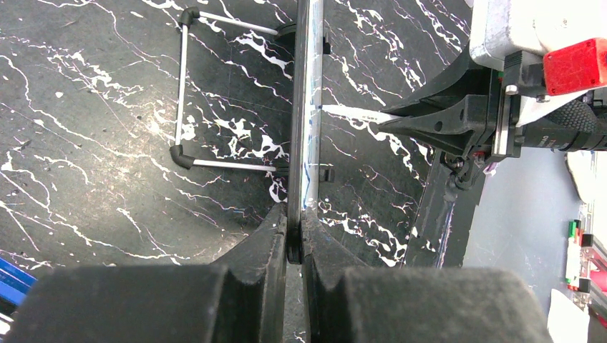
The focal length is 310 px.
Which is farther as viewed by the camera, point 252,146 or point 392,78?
point 392,78

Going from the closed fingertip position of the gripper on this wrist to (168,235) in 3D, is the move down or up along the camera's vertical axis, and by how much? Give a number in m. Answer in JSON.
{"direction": "down", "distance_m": 0.036}

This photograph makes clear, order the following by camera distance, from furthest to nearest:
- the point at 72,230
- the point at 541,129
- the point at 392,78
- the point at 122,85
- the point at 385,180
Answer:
1. the point at 392,78
2. the point at 385,180
3. the point at 122,85
4. the point at 72,230
5. the point at 541,129

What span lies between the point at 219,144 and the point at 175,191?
0.204 ft

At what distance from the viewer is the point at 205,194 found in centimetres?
29.4

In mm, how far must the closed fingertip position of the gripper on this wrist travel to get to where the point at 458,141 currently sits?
174

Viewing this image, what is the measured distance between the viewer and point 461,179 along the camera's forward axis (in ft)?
1.62

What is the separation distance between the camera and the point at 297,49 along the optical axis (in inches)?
5.33

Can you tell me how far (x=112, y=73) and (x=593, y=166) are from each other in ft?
3.50

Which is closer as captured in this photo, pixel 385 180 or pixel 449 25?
pixel 385 180

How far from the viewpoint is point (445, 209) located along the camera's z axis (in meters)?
0.47

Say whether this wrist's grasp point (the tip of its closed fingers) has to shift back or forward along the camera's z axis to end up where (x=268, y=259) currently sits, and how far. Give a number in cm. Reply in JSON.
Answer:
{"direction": "back", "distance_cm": 6.8}

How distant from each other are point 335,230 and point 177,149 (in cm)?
19.6

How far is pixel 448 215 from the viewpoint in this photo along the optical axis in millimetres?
476

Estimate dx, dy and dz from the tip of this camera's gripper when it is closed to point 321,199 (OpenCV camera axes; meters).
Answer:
(0.029, 0.011, 0.210)

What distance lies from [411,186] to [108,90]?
1.252 feet

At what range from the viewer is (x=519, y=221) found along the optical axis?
23.09 inches

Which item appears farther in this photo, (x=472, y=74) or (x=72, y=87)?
(x=72, y=87)

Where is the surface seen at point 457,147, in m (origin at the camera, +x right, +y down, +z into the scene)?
(0.133, -0.023, 0.257)

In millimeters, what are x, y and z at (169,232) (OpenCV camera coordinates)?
(-114, 52, 274)

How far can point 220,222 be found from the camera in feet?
0.98

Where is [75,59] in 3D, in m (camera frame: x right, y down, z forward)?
(-0.186, -0.096, 0.255)

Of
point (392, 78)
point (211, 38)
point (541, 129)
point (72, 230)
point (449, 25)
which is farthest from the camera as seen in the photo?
point (449, 25)

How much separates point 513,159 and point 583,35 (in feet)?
1.85

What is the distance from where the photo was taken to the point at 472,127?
7.38 inches

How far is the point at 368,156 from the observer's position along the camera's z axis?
40.8cm

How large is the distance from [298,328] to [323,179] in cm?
16.4
